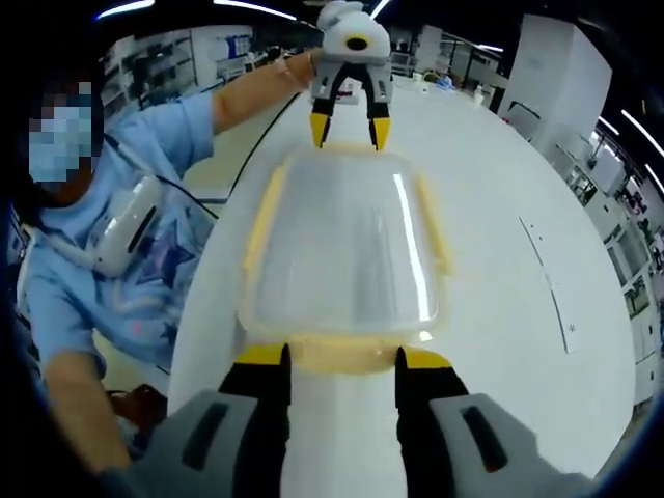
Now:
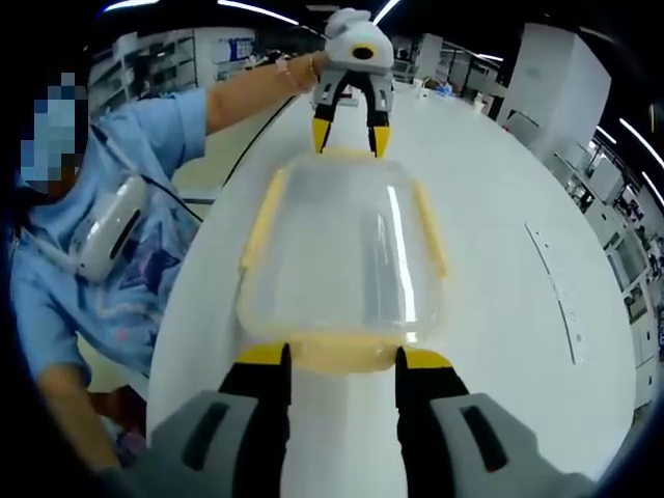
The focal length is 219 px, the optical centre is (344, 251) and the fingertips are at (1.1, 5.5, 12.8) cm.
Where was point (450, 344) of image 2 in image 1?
[450, 343]
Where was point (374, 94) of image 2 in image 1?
[372, 86]
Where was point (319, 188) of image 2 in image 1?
[319, 184]
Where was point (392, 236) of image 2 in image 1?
[392, 233]
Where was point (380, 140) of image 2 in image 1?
[380, 132]
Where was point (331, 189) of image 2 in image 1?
[331, 185]
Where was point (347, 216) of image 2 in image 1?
[347, 213]
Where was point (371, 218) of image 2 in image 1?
[372, 214]
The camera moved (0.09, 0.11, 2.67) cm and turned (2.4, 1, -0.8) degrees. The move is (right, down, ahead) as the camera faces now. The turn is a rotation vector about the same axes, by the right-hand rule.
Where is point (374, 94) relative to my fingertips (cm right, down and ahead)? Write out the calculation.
Same point in image 1: (372, 86)
Lens distortion: too large to triangulate
Estimated depth ≈ 21.9 cm
Right of the camera ≈ 3.7 cm
Down from the camera ≈ -19.5 cm
From the fingertips = (right, down, depth) - fingertips = (3.7, -19.5, 21.9) - (1.1, 5.5, 12.8) = (2.6, -25.0, 9.1) cm
Between the fingers? no
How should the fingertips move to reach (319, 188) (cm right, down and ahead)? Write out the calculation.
Same point in image 1: (319, 184)
Lens distortion: small
With the camera's turn undone = (319, 184) rotated by (-2.4, -1, 0.8) degrees = (316, 193)
Shift in y = 193 - 188 = 5 px, too small to triangulate
Estimated depth ≈ 27.3 cm
Right of the camera ≈ -3.3 cm
Down from the camera ≈ -8.2 cm
From the fingertips = (right, down, depth) - fingertips = (-3.3, -8.2, 27.3) - (1.1, 5.5, 12.8) = (-4.4, -13.7, 14.5) cm
Between the fingers? no
